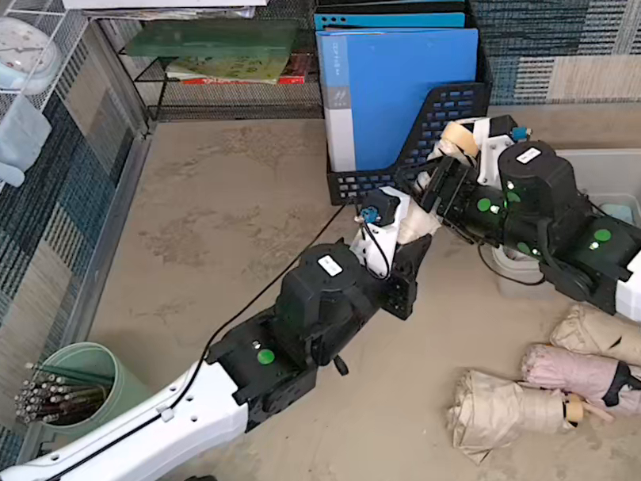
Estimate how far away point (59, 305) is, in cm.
98.0
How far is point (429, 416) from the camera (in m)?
0.849
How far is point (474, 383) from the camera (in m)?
0.819
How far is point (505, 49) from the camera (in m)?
1.167
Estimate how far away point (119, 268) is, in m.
1.021
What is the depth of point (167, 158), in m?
1.169
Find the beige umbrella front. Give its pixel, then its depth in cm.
(486, 412), 79.6 cm
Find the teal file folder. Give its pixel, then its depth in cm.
(330, 20), 94.1 cm
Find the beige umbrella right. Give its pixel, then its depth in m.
(581, 326), 0.875 m
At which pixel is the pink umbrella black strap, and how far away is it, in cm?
(620, 388), 82.6 cm
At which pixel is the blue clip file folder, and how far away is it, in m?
(376, 84), 0.942 m
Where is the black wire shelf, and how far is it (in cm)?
(189, 64), 102.6 cm
